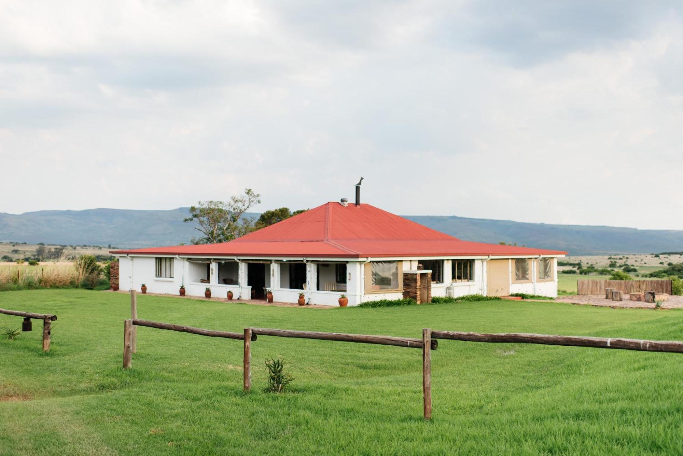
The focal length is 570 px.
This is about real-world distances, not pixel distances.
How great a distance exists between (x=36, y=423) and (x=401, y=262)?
2120 cm

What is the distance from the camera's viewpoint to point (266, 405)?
25.4 feet

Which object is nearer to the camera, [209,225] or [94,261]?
[94,261]

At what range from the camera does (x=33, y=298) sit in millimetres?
25703

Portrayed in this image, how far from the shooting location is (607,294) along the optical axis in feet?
106

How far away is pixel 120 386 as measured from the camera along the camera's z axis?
30.1 feet

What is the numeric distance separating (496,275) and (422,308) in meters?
9.14

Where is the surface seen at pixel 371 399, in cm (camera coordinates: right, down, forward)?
(41, 237, 790)

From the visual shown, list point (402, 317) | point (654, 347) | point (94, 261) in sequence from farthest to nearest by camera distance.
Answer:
1. point (94, 261)
2. point (402, 317)
3. point (654, 347)

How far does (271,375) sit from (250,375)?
328 millimetres

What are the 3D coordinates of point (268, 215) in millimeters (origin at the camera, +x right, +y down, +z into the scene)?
(-6988, -1250, 55125)

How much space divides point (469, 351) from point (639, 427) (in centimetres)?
787

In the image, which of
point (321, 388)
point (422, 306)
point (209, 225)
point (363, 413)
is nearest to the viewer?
point (363, 413)

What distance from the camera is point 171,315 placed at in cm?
2083

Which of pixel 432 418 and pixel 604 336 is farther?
pixel 604 336

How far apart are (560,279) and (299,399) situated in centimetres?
5806

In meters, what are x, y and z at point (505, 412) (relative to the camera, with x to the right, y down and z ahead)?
(1.99, 2.24, 6.93)

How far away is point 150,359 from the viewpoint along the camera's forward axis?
1138cm

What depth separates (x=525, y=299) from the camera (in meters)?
31.3

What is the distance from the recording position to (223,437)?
6449 mm

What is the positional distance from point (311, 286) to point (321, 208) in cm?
1144

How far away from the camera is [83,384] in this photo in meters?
9.41

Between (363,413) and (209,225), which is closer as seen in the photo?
(363,413)
